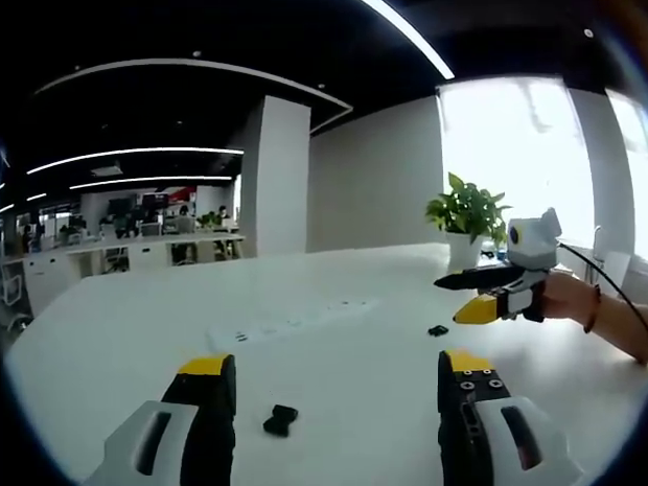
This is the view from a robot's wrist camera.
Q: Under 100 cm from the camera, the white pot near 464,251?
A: Yes
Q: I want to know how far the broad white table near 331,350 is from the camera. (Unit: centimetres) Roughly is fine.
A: 24 cm
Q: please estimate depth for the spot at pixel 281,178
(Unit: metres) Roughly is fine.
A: 2.71 m
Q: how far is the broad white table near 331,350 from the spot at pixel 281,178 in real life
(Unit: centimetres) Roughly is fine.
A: 270 cm
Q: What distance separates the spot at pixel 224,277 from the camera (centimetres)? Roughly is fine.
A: 54 cm
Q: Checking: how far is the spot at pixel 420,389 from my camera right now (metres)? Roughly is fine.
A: 0.16 m
